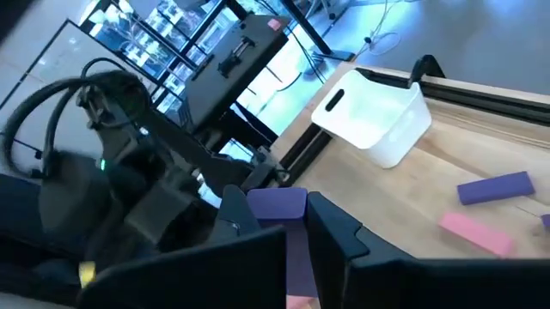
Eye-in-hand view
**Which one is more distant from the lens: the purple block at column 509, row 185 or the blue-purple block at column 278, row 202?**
The purple block.

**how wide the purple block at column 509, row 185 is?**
2.6 centimetres.

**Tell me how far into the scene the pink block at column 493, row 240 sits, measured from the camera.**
31.9 centimetres.

